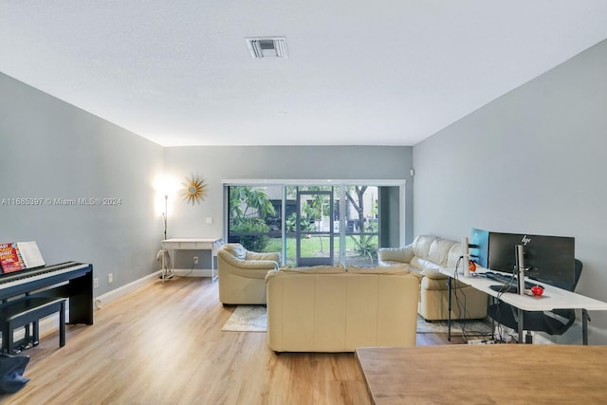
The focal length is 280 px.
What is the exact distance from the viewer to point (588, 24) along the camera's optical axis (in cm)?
196

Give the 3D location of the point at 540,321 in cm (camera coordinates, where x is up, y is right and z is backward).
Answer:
(-98, 195, -233)

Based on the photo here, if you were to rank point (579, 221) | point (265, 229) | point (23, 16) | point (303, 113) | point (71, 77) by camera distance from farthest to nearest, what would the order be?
1. point (265, 229)
2. point (303, 113)
3. point (71, 77)
4. point (579, 221)
5. point (23, 16)

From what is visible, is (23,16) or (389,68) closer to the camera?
(23,16)

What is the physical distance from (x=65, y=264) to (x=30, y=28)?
236cm

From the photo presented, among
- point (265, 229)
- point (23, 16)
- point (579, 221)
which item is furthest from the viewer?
point (265, 229)

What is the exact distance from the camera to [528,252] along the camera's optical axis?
87.3 inches

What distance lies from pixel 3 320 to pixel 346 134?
15.2 ft

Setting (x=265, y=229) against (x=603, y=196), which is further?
(x=265, y=229)

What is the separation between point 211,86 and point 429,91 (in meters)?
2.34

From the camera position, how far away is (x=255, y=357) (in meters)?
2.63

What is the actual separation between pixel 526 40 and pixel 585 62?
621 mm

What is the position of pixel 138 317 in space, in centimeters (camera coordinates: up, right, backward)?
(-145, -207, -356)

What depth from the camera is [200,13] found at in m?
1.85

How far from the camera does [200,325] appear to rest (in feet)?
10.9

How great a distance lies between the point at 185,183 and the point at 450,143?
492cm

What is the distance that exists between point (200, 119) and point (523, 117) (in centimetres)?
395

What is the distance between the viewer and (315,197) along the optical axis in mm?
5914

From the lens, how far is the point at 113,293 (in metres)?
4.16

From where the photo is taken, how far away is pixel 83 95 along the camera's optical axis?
3201 mm

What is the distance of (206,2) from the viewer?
69.1 inches

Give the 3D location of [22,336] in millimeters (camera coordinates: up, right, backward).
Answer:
(-1346, -2831, -2842)

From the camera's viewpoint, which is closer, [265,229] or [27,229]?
[27,229]
